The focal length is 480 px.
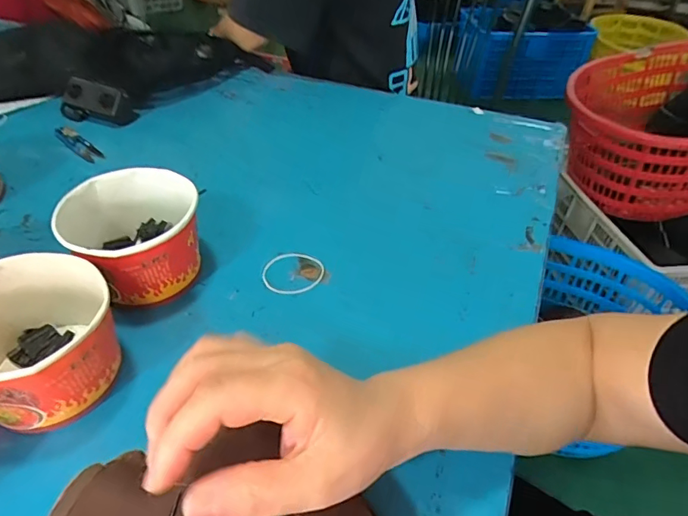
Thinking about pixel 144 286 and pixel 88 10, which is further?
pixel 88 10

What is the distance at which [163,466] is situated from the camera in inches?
7.71

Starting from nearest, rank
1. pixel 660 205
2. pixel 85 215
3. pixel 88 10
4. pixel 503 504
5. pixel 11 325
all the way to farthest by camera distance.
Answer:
pixel 503 504, pixel 11 325, pixel 85 215, pixel 660 205, pixel 88 10

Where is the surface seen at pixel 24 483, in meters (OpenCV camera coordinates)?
(-0.219, 0.155, 0.327)

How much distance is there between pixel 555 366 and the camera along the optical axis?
0.31 metres

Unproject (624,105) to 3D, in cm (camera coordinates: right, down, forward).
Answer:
(78.8, -43.0, 134.0)

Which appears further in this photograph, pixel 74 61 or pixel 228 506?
pixel 74 61

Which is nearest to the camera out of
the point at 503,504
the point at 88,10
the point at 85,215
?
the point at 503,504

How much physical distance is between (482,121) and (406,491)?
0.56m

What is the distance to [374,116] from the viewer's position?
27.94 inches

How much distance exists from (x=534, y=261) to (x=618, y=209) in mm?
937

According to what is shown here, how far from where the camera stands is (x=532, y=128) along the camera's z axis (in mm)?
694

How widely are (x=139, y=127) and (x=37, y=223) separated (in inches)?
8.85

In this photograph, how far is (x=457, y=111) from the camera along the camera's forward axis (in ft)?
2.40

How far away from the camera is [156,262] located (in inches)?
15.86

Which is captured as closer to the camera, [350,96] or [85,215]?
[85,215]

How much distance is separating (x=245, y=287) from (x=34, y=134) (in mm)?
432

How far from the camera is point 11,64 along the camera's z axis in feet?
2.36

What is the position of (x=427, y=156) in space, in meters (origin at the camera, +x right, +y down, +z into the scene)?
(0.112, -0.137, 0.639)

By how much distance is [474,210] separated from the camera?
563mm

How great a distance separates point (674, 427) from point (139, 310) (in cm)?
41.1

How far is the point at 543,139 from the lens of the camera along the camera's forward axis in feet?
2.22

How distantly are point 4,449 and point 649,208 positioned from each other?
137.5 cm
